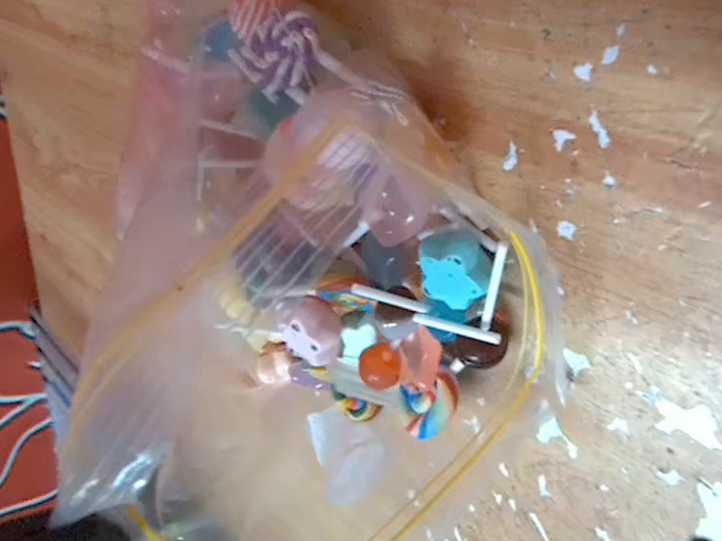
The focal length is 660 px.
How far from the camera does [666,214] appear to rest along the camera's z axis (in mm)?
144

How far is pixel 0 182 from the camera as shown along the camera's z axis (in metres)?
0.63

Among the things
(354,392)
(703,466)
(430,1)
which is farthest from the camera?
(354,392)

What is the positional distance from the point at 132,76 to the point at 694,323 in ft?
1.00

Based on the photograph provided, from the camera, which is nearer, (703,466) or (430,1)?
(703,466)

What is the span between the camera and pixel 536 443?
199 millimetres

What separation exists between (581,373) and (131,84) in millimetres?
281

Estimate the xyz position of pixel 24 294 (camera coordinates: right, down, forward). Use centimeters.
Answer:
(-30.4, 1.7, 67.6)

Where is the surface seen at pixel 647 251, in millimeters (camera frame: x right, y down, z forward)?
(70, -4, 150)

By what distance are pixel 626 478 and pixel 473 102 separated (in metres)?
0.10

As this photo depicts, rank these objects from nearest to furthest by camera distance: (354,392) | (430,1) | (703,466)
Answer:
(703,466) → (430,1) → (354,392)

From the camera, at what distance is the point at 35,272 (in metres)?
0.61

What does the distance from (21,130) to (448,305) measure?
0.45 metres

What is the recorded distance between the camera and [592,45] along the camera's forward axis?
14.6 cm

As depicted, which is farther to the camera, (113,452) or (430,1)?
(430,1)

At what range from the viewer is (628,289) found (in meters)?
0.16

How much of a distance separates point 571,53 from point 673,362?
75 mm

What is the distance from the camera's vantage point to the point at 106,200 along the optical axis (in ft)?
1.42

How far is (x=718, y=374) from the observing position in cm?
14.5

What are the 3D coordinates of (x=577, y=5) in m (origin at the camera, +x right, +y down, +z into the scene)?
(0.052, -0.060, 0.146)

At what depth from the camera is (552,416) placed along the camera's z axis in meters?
0.19

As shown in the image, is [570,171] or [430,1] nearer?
[570,171]

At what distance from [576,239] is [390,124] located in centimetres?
5.9
